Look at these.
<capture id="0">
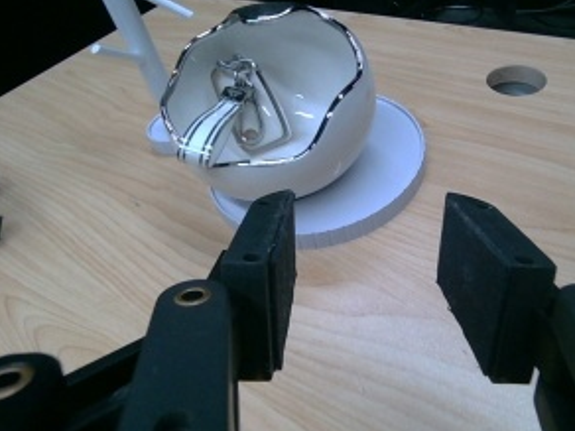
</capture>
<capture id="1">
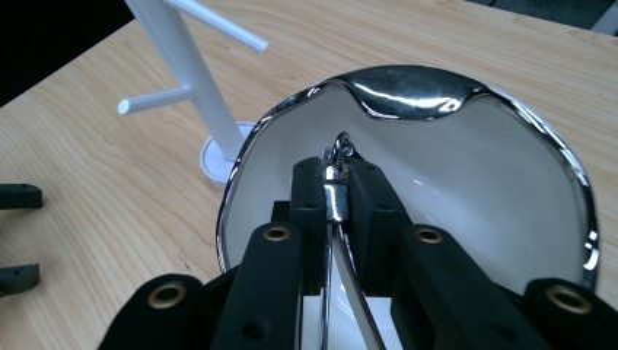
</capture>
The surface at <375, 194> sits 8.5 centimetres from the camera.
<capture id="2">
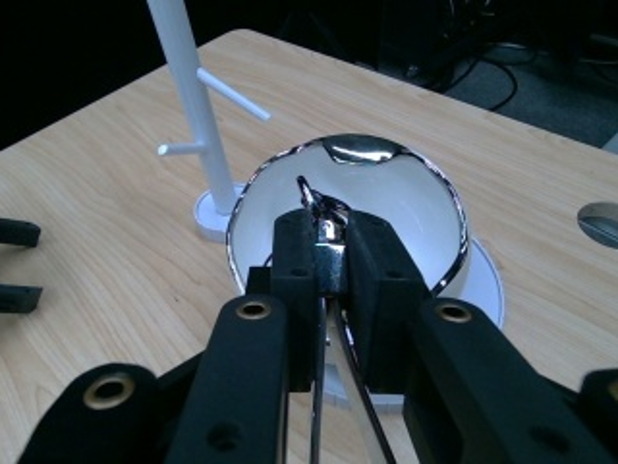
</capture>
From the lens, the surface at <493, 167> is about 38.1 centimetres away.
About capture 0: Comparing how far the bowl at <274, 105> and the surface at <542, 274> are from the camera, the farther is the bowl at <274, 105>.
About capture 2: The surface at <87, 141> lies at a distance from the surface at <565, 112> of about 155.7 centimetres.
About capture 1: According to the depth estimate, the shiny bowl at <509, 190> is 12.3 centimetres from the camera.
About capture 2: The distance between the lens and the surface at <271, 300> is 7.5 centimetres.
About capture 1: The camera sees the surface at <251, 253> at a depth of 6.7 centimetres.
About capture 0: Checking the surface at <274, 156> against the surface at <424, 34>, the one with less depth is the surface at <274, 156>.
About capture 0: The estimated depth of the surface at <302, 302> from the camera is 26.0 centimetres.
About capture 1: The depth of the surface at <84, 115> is 32.8 centimetres.
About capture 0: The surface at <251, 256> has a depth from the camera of 7.7 centimetres.
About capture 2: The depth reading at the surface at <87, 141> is 47.4 centimetres.
